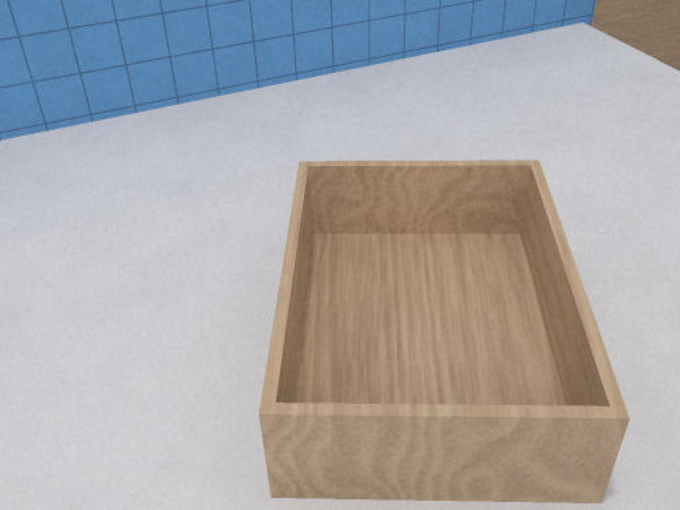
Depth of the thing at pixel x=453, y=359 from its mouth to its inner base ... 49mm
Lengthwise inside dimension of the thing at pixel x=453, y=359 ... 179mm
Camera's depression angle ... 38°
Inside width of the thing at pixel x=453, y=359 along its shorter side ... 129mm
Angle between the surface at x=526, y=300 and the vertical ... 90°
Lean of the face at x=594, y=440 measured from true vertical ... 0°
